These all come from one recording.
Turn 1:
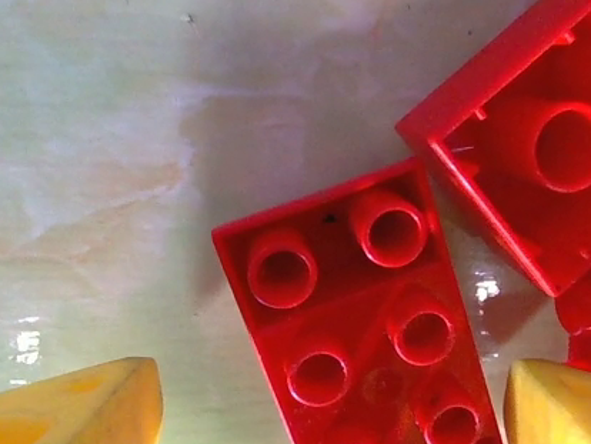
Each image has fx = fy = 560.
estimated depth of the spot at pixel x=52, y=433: 0.069 m
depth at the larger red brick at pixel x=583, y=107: 0.077 m
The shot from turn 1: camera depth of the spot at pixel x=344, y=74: 0.093 m
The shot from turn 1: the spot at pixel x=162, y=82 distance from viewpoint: 0.090 m
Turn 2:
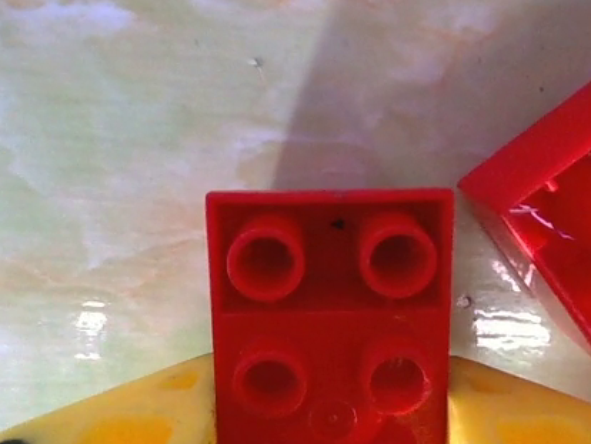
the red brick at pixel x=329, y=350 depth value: 0.076 m
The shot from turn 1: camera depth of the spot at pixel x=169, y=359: 0.103 m
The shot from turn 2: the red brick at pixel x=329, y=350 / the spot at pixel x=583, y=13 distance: 0.067 m
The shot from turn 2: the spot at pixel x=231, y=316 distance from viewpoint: 0.075 m
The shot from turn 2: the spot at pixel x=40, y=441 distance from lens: 0.066 m
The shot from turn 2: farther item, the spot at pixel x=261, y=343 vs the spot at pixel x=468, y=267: The spot at pixel x=468, y=267
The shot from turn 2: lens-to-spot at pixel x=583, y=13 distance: 0.087 m
